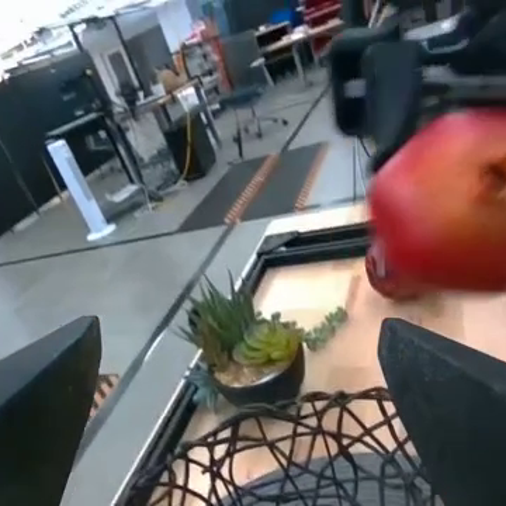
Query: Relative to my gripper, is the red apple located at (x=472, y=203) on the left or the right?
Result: right
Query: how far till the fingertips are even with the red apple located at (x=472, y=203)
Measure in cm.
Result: 6.1
